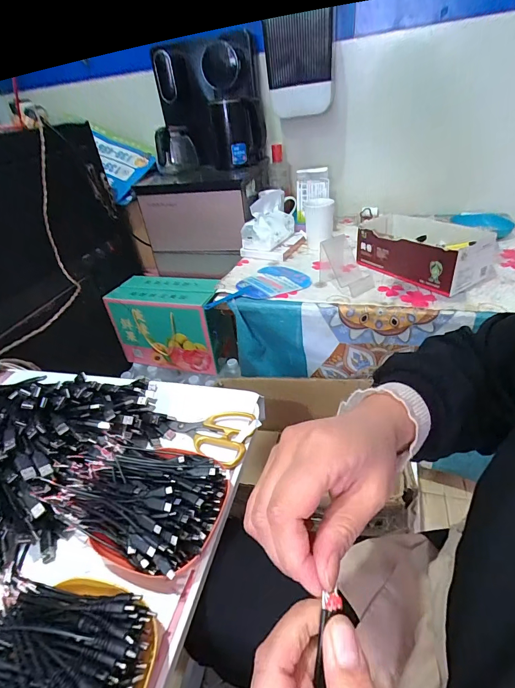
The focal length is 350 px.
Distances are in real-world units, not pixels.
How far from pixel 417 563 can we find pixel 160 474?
0.292 m

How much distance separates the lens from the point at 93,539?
14.57 inches

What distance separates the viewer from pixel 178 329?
3.271 ft

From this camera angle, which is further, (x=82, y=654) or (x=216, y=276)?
(x=216, y=276)

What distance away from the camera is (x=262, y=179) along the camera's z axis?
1.049 metres

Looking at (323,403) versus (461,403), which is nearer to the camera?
(461,403)

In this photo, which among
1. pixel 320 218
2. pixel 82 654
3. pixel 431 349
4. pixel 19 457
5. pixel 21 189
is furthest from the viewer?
pixel 320 218

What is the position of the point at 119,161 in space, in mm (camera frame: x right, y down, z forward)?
(-440, -584, 1124)

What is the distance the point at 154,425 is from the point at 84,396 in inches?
4.02

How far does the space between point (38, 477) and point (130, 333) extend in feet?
2.325

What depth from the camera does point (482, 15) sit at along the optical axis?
2.967 feet

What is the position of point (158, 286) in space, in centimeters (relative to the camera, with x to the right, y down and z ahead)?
(-29.8, -17.3, 105.6)

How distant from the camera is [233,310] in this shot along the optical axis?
77.8 cm

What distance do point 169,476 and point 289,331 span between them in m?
0.456

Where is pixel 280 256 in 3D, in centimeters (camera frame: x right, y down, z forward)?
(5.9, -22.9, 91.3)

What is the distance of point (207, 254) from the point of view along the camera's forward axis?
1032 millimetres

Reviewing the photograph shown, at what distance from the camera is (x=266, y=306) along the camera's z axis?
0.757m

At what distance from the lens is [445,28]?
0.913m

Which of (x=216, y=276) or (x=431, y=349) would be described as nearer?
(x=431, y=349)

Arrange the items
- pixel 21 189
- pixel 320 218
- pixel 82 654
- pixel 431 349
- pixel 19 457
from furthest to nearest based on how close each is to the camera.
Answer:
1. pixel 320 218
2. pixel 21 189
3. pixel 19 457
4. pixel 431 349
5. pixel 82 654

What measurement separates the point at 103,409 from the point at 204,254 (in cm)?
67.1

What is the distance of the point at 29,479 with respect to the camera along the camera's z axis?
0.395m

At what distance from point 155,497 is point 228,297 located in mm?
502
